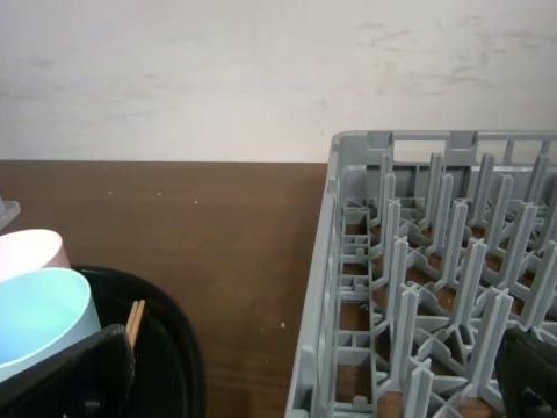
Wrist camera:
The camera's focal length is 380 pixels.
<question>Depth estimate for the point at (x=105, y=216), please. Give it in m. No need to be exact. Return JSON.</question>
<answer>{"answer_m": 0.52}</answer>
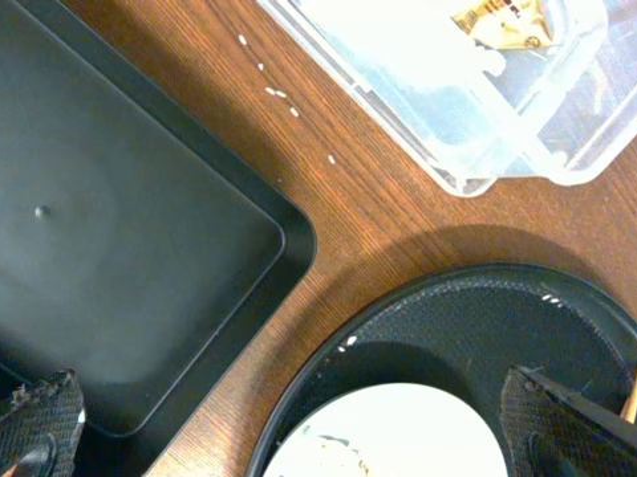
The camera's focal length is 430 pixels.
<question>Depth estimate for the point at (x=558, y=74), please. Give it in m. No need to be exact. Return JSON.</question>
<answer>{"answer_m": 0.33}</answer>
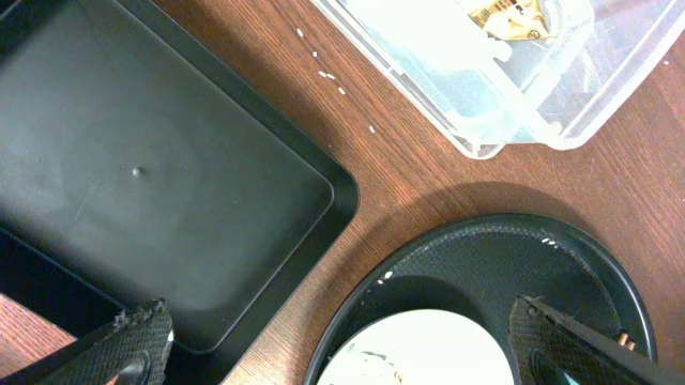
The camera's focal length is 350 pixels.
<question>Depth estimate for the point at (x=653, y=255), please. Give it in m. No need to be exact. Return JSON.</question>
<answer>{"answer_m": 0.37}</answer>
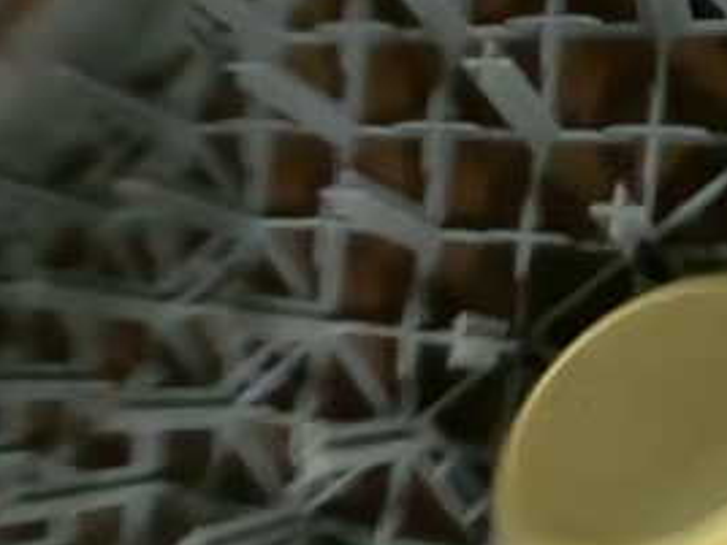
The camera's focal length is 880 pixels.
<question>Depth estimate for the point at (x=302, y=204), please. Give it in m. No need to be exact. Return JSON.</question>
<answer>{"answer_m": 0.35}</answer>
